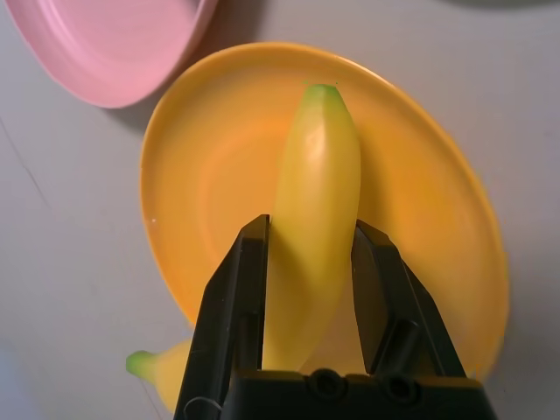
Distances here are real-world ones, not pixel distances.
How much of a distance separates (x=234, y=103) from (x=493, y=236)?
12.8 cm

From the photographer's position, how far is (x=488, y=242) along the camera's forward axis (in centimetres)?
12.7

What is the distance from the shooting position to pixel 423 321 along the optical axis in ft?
0.27

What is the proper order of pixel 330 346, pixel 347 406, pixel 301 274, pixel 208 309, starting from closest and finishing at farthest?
pixel 347 406, pixel 208 309, pixel 301 274, pixel 330 346

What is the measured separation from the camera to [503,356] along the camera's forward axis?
0.466 feet

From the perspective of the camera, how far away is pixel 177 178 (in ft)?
0.70

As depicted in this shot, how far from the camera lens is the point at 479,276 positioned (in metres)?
0.13

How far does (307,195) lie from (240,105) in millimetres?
80

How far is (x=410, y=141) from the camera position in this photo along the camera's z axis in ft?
0.44

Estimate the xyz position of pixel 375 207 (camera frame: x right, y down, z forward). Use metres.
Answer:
(0.042, -0.002, 0.153)

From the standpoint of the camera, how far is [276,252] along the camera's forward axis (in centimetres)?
12.4

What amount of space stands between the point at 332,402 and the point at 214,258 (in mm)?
178

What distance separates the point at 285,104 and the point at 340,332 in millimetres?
118

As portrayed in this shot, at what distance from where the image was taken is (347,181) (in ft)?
0.37

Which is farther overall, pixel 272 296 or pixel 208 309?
pixel 272 296

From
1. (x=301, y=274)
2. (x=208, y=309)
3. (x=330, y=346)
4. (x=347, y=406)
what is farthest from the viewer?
(x=330, y=346)

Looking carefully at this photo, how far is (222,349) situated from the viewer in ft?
0.24

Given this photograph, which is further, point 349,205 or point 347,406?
point 349,205

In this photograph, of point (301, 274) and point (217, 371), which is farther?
point (301, 274)

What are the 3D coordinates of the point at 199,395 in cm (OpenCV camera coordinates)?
(-1.5, 3.5, 6.5)

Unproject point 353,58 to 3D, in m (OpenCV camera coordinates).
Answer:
(0.029, -0.061, 0.137)
